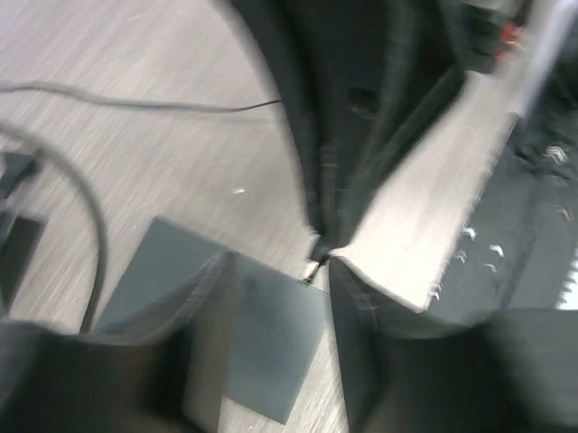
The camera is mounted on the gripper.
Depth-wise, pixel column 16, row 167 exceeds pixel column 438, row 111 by 160 mm.
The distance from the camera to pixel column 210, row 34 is 344 mm.
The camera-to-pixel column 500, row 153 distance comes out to 335 mm.
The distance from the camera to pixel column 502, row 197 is 325 mm.
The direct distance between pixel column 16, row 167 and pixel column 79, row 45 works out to 134 mm.
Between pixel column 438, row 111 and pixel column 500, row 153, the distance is 258 mm.
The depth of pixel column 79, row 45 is 334 mm.
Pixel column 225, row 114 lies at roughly 327 mm from the camera.
